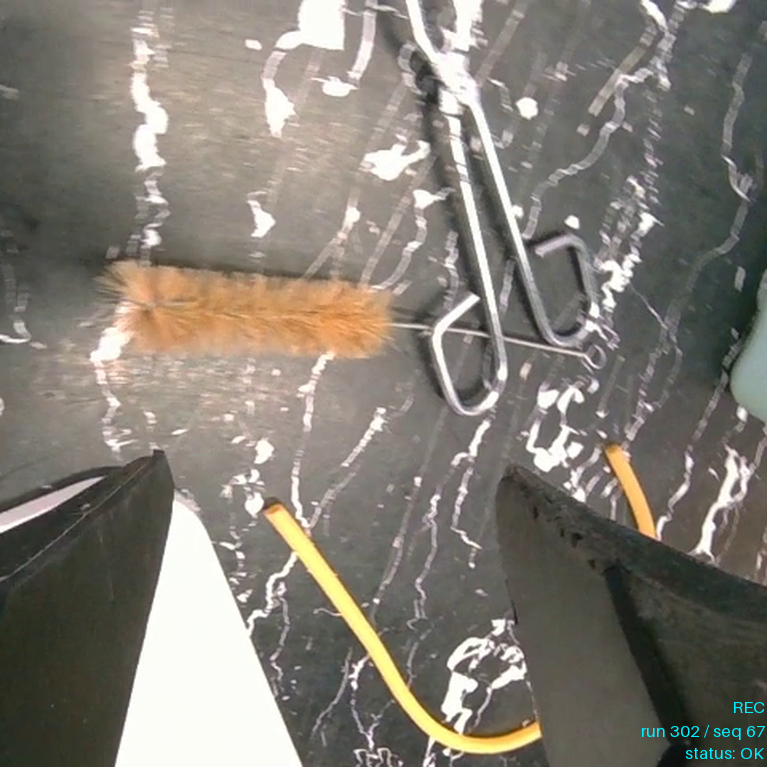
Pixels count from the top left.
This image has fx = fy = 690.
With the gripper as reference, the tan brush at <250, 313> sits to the left.
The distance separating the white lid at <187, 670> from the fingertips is one hundred fifty-nine millimetres.
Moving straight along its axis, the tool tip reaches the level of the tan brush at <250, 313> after sixty-eight millimetres.
